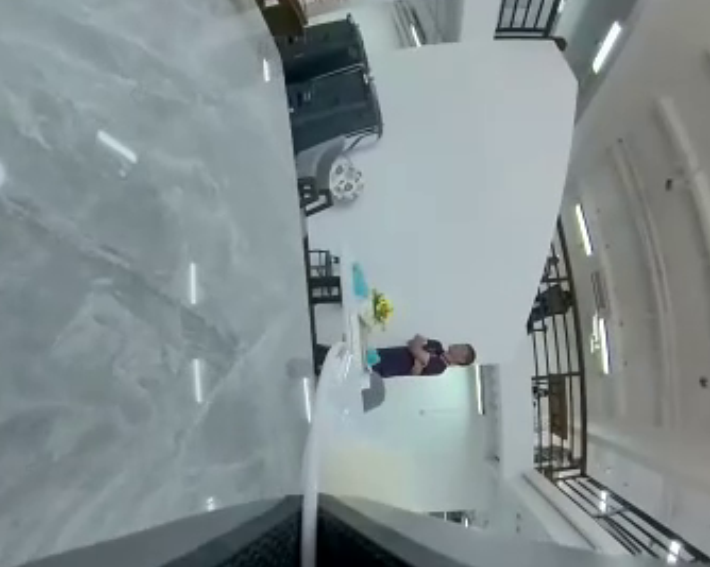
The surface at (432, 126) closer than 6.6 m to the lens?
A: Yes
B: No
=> A
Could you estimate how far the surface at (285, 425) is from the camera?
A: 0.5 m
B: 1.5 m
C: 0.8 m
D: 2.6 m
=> A
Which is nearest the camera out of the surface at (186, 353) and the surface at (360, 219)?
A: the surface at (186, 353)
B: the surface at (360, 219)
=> A
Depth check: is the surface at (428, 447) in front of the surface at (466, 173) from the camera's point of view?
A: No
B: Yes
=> A
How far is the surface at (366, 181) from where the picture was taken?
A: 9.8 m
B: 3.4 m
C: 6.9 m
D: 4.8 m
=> B
